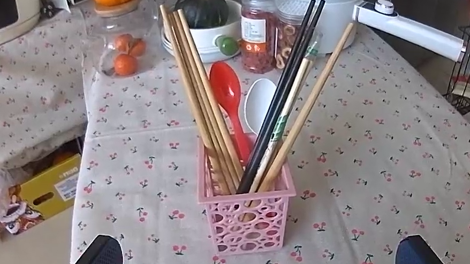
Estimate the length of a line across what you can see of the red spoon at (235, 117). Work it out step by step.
Real span ≈ 9.2 cm
Edge pixels: (218, 62), (248, 158)
Span in the image = √((248 - 218)² + (158 - 62)²) = 101 px
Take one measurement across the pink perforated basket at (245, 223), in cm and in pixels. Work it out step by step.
Real span ≈ 7.4 cm
Edge pixels: (197, 198), (289, 198)
Span in the image = 289 - 197 = 92 px
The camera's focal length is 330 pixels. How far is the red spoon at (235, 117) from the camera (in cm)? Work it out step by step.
Depth = focal length · real span / span in the image = 330 · 9.2 / 101 = 30.1 cm
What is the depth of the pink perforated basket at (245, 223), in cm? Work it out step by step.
Depth = focal length · real span / span in the image = 330 · 7.4 / 92 = 26.5 cm
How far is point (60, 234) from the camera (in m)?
0.646
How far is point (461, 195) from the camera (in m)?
0.370
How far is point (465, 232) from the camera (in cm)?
32.7
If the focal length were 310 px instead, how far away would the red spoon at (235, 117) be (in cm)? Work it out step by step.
Depth = focal length · real span / span in the image = 310 · 9.2 / 101 = 28.2 cm
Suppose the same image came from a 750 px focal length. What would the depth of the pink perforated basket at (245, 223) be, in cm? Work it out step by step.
Depth = focal length · real span / span in the image = 750 · 7.4 / 92 = 60.3 cm
